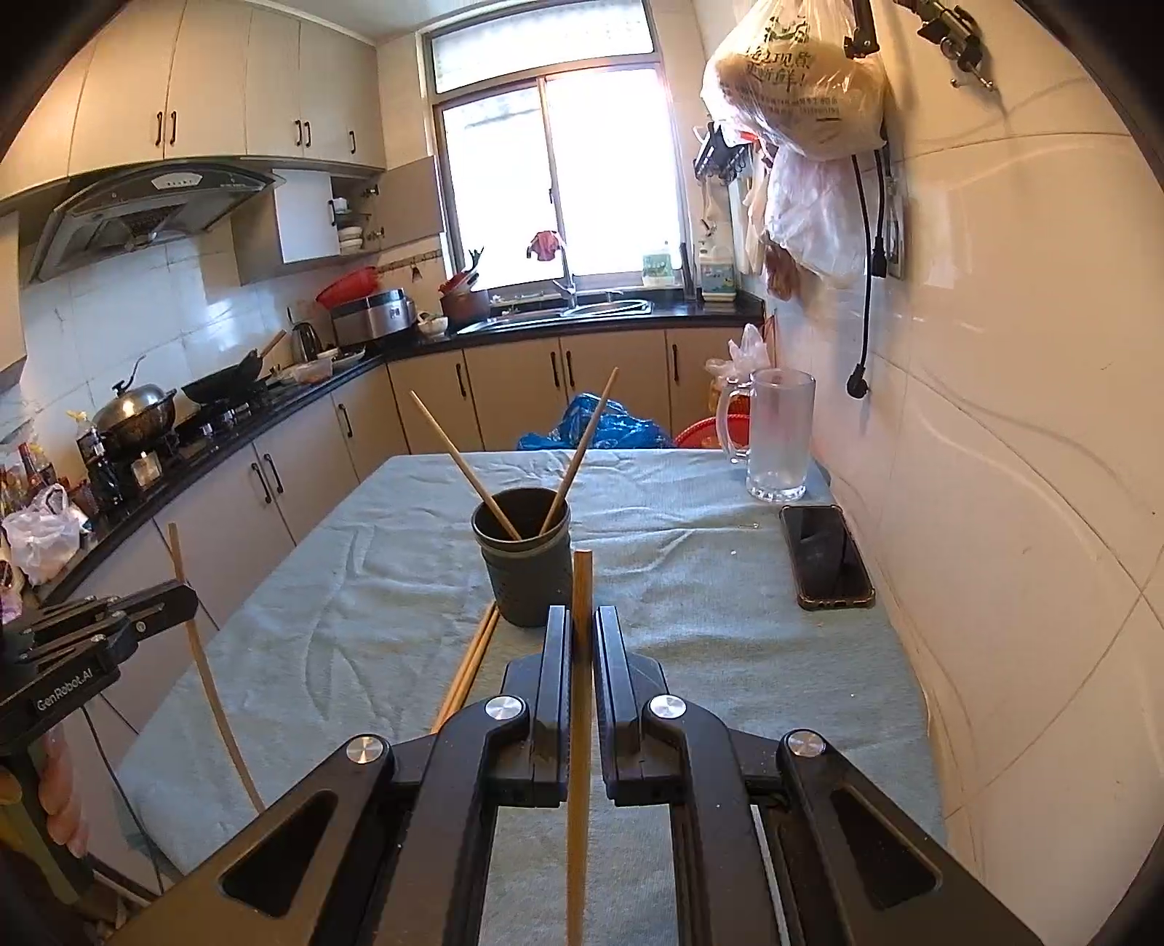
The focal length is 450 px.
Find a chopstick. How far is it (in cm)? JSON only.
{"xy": [248, 780], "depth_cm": 24.0}
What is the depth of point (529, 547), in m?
0.340
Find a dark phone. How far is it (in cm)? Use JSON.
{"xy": [830, 573], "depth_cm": 38.2}
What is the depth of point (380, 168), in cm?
159.1
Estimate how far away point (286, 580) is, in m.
0.477
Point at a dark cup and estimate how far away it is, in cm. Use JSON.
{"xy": [531, 573], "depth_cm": 35.6}
